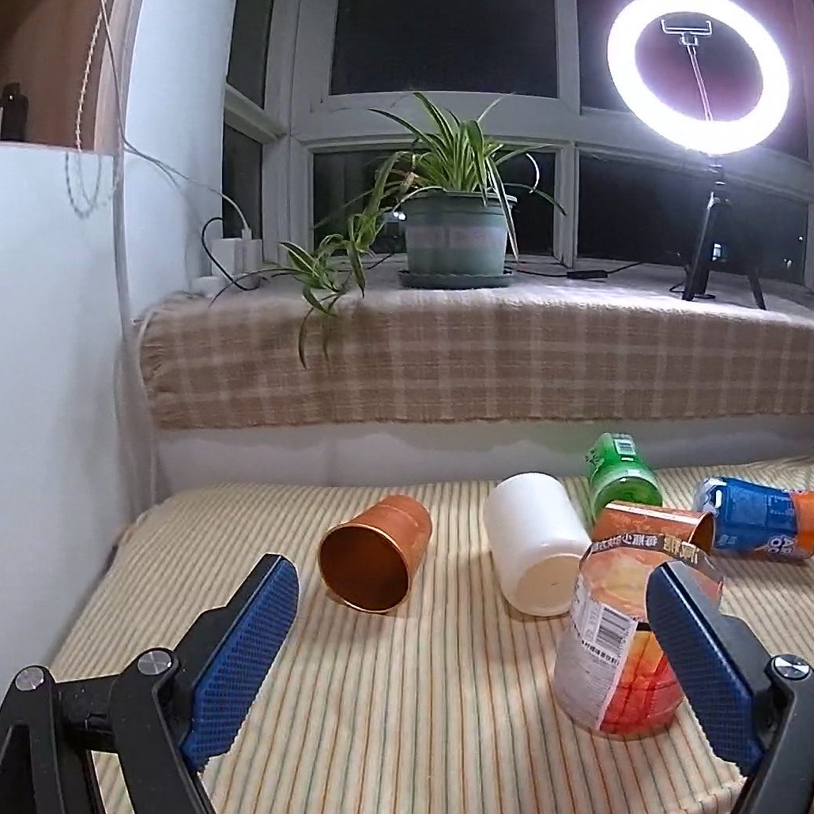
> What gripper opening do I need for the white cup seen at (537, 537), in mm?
66 mm
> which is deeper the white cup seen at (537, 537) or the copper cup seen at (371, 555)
the copper cup
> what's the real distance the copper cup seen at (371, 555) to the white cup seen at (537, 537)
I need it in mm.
136 mm
